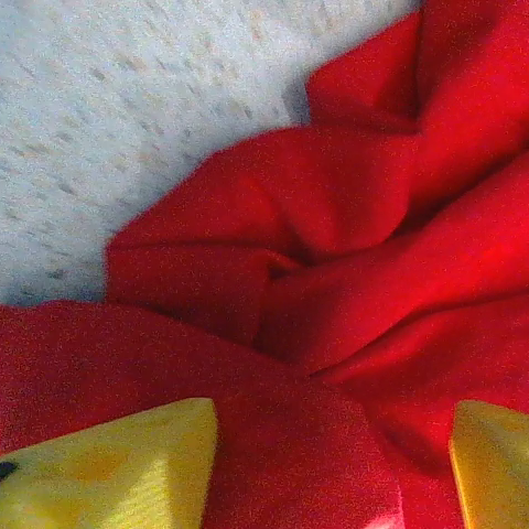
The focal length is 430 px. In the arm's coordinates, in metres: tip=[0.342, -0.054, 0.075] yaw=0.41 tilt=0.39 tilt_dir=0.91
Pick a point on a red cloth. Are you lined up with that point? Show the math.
Red cloth: pixel (451, 241)
Where the gripper would land: (328, 412)
Offset right in the image ≈ 0.048 m
Offset up in the image ≈ 0.029 m
Image right, in the arm's axes = (cos(yaw), sin(yaw)) = (cos(0.41), sin(0.41)) = (0.917, 0.399)
Image up, in the arm's axes = (-sin(yaw), cos(yaw)) = (-0.399, 0.917)
Move = offset right · image right + offset up · image up = 0.048 · (0.917, 0.399) + 0.029 · (-0.399, 0.917) = (0.032, 0.046) m
Target = tip + move = (0.342, -0.054) + (0.032, 0.046) = (0.374, -0.008) m
Distance to move = √(0.032² + 0.046²) = 0.056 m
Lined up (within 0.02 m)? 0.056 ≥ 0.02, so no
